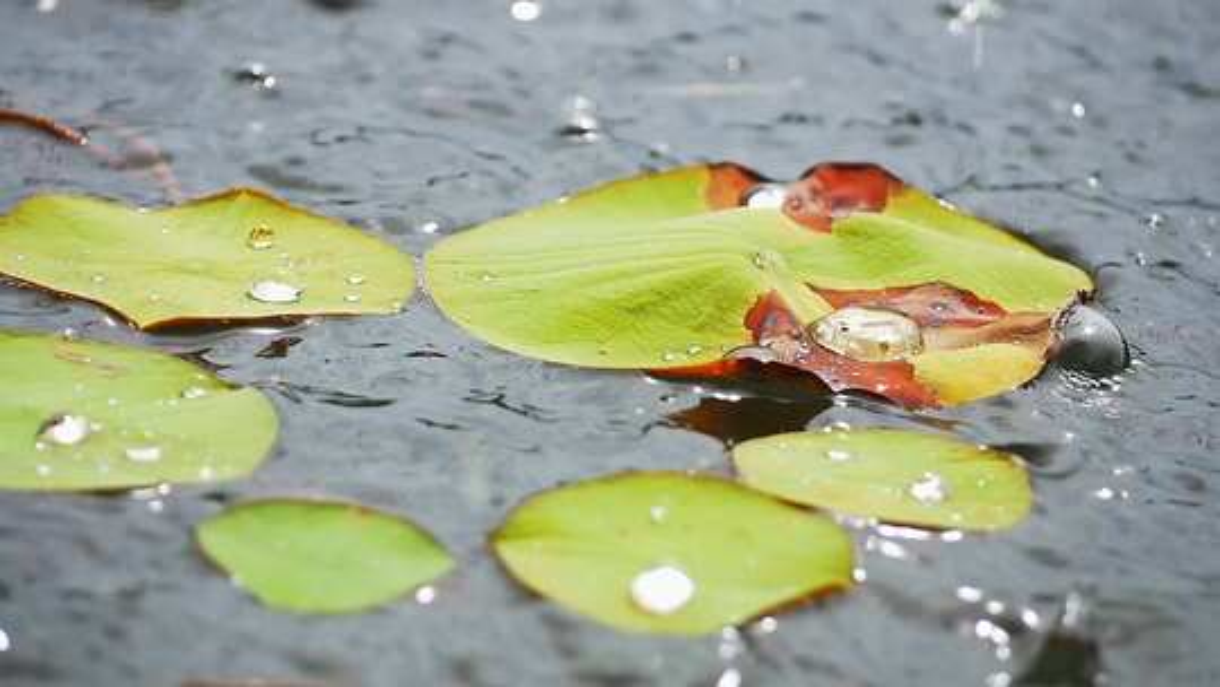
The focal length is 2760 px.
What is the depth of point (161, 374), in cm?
29.3
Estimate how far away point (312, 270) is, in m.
0.317
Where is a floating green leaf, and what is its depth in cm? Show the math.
Position in the image: (762, 283)
Edges: (428, 261), (1074, 301)
Apparent size = √((1074 − 428)² + (301 − 261)²) = 647 px
Real size ≈ 7.4 cm
Depth = focal length × real size / apparent size = 2760 × 7.4 / 647 = 31.6 cm
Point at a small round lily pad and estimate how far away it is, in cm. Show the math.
Position in the image: (669, 550)
Edges: (493, 545), (850, 559)
Apparent size = √((850 − 493)² + (559 − 545)²) = 357 px
Real size ≈ 3.5 cm
Depth = focal length × real size / apparent size = 2760 × 3.5 / 357 = 27.1 cm
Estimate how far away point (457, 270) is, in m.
0.318
